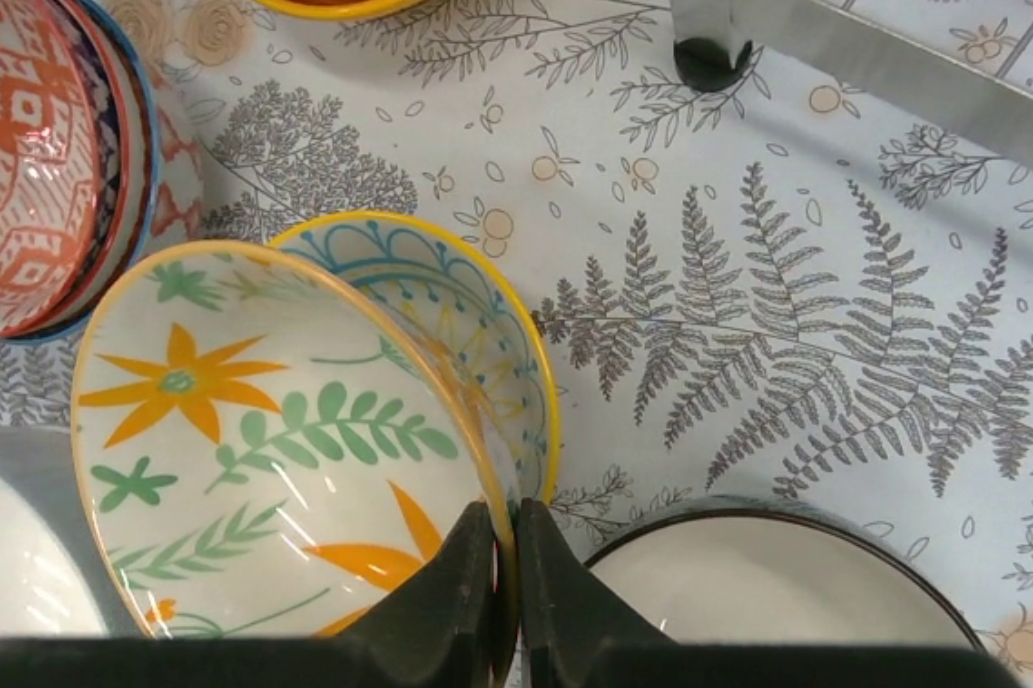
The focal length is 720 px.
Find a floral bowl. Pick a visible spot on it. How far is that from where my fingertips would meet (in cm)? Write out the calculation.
Where the fingertips would meet: at (507, 519), depth ≈ 14.9 cm
Floral bowl: at (407, 264), depth ≈ 21.3 cm
Ahead = object depth − fingertip depth = 21.3 − 14.9 = 6.4 cm
Right of the fingertips ≈ -3.1 cm
Down from the fingertips ≈ -6.8 cm
Straight-line distance = √(ahead² + right² + down²) = √(6.4² + (-3.1)² + (-6.8)²) = 9.8 cm
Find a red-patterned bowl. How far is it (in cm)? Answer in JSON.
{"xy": [15, 164], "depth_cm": 25.0}
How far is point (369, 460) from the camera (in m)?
0.190
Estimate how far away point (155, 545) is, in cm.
18.0
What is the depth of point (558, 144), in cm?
23.7
